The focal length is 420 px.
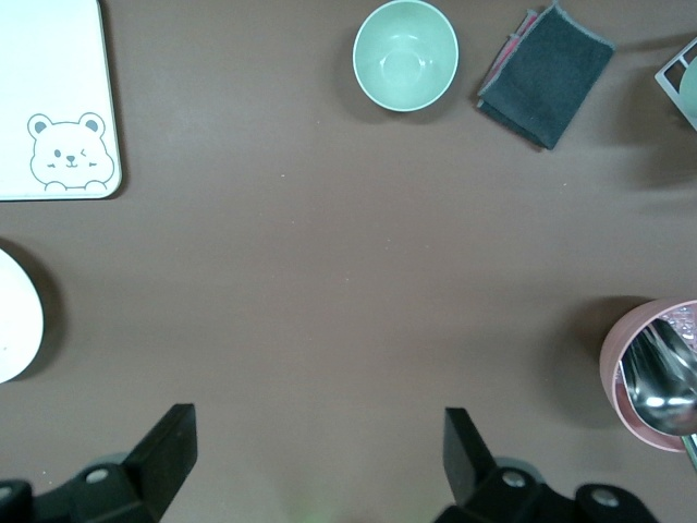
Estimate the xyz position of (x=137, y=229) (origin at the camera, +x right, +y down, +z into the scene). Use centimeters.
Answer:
(-29.7, -4.7, 58.3)

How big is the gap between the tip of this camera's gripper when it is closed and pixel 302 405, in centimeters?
48.8

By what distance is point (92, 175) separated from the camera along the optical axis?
56.7 centimetres

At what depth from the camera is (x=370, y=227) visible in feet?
1.873

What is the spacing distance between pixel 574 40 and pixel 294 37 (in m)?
0.345

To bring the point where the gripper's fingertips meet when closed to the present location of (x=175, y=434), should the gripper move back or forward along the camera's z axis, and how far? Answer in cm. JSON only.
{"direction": "back", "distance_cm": 3.1}

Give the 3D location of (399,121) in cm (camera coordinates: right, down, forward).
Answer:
(6.2, -18.3, 54.4)

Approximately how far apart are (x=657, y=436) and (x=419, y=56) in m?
0.560

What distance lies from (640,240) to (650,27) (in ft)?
0.864

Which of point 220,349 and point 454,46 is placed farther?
point 220,349

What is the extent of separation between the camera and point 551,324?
1.929ft

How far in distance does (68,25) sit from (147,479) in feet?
2.075

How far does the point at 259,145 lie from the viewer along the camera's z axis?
1.822ft

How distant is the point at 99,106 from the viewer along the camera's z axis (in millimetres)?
550

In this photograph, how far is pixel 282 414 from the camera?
0.628m

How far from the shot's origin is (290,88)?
1.774 ft

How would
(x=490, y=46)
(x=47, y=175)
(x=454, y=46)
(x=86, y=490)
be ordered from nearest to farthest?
(x=86, y=490) → (x=454, y=46) → (x=490, y=46) → (x=47, y=175)

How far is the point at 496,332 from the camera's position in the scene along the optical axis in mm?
593

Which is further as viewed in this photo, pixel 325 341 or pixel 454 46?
pixel 325 341

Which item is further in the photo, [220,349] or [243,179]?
[220,349]

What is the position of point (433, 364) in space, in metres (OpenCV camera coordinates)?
(0.119, 0.145, 0.605)

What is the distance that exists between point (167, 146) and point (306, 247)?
0.229 m

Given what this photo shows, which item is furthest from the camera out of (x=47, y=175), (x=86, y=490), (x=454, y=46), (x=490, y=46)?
(x=47, y=175)

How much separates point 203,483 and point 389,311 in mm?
403

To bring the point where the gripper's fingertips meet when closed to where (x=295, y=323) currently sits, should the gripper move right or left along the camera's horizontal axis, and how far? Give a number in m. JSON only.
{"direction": "left", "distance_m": 0.068}

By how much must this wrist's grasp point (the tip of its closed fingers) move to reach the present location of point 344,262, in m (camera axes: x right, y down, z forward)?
(0.002, -0.061, 0.418)

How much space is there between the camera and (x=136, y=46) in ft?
1.764
